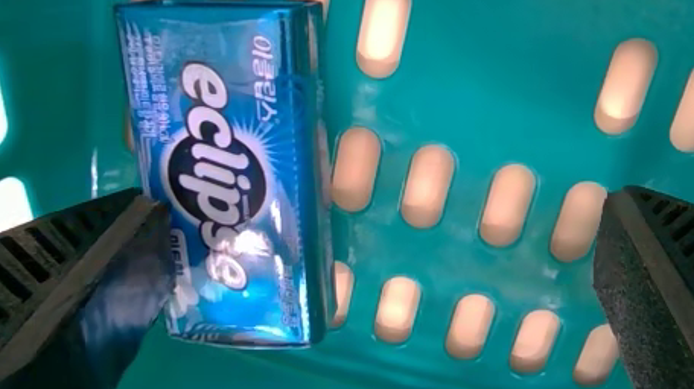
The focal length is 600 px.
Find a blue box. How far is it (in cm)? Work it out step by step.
Pixel: (221, 72)
Edge pixels: (143, 178), (328, 168)
Apparent span = √((328 - 143)² + (178 - 168)²) = 185 px
True span ≈ 3.9 cm
Depth = focal length × true span / apparent span = 600 × 3.9 / 185 = 12.6 cm
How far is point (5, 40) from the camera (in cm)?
11.8
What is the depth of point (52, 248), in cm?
9.6
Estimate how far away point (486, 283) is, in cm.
15.5
